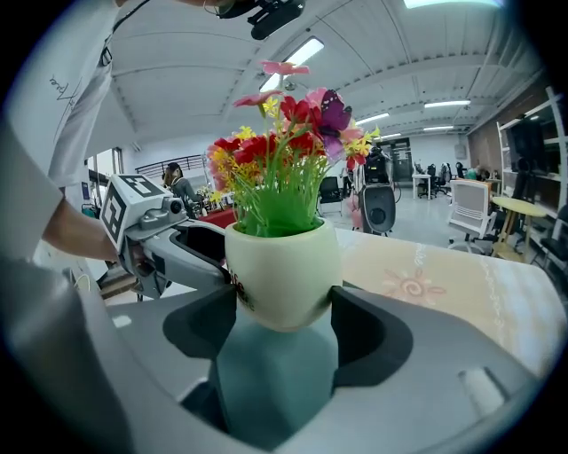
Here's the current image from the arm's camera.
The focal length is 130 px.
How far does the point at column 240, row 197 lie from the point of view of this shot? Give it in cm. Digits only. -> 9.7
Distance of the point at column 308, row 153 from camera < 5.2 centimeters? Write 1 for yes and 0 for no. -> 0
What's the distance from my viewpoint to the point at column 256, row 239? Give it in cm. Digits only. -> 7.8
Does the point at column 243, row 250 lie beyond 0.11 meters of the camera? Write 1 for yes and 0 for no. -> 0
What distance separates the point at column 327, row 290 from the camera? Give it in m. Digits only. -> 0.087
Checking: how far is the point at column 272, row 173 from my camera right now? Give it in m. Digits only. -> 0.085
